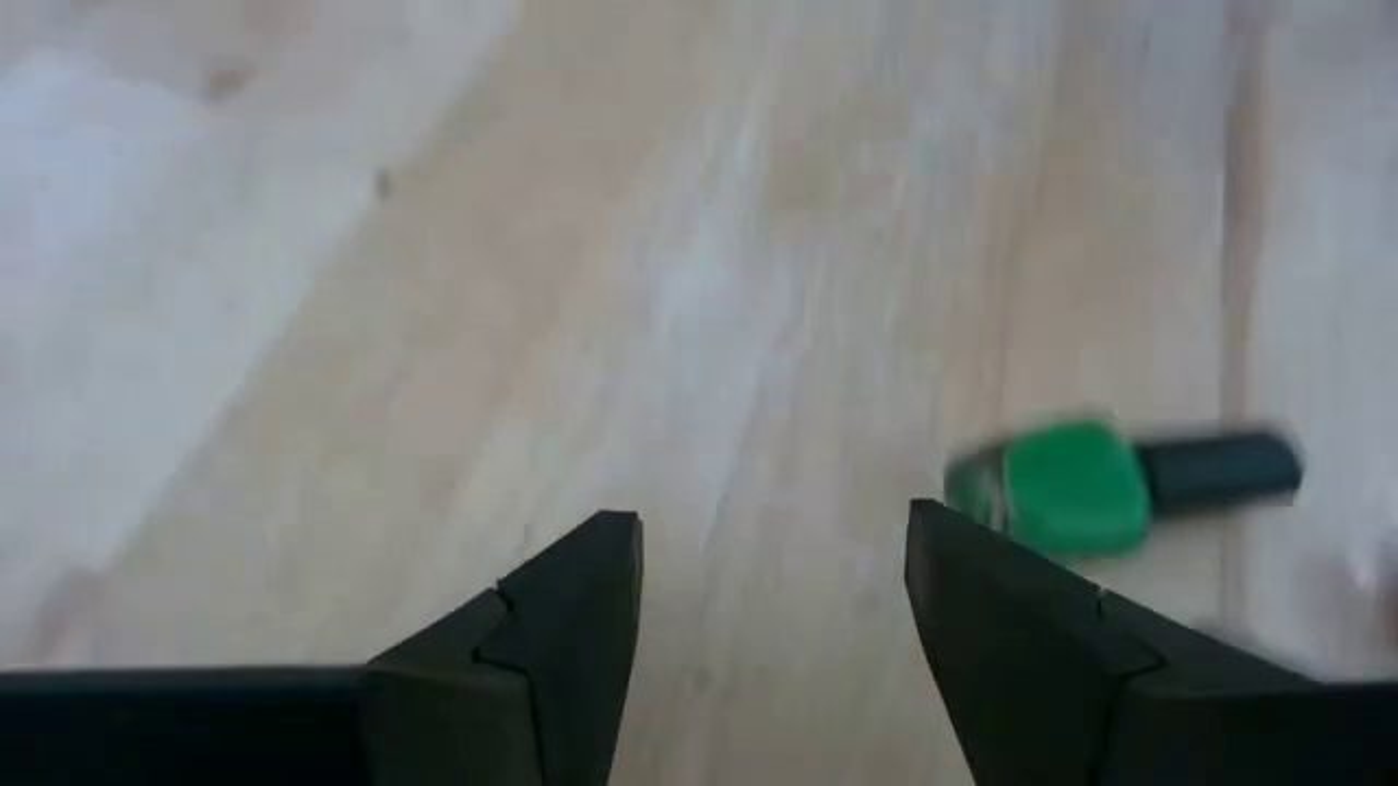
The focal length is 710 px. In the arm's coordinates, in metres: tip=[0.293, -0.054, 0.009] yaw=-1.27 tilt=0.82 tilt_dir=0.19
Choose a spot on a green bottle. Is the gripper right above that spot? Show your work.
Green bottle: at (1084, 485)
Where the gripper would land: (747, 556)
Error right in the picture ≈ 0.056 m
Error up in the picture ≈ 0.010 m
Picture right, in the arm's axes = (cos(yaw), sin(yaw)) = (cos(-1.27), sin(-1.27)) = (0.296, -0.955)
Picture up, in the arm's axes = (-sin(yaw), cos(yaw)) = (0.955, 0.296)
Move = error right × picture right + error up × picture up = 0.056 × (0.296, -0.955) + 0.010 × (0.955, 0.296) = (0.026, -0.051) m
Goal = tip + move = (0.293, -0.054) + (0.026, -0.051) = (0.319, -0.105) m
Length of the move = √(0.026² + (-0.051)²) = 0.057 m
Lined up (within 0.02 m)? 0.057 ≥ 0.02, so no
